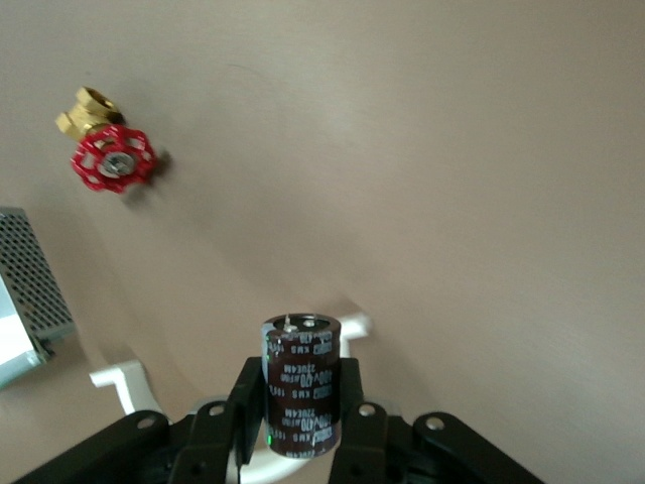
Operator: gripper aperture needed for the electrolytic capacitor? Tell me briefly.
Robot: 2.6 cm wide.
Operator: What's the depth to the grey perforated metal box? Answer in a sentence.
Robot: It's 28.6 cm away.
Operator: Hey, which is nearer the camera, the electrolytic capacitor or the red-handled valve? Answer in a sentence.
Robot: The electrolytic capacitor sits closer.
Operator: How distant is the red-handled valve at (114, 161) from the grey perforated metal box at (31, 292)? Answer in a sentence.
Robot: It's about 12.5 cm.
Operator: real length of the electrolytic capacitor? Tell me briefly.
Robot: around 5.0 cm
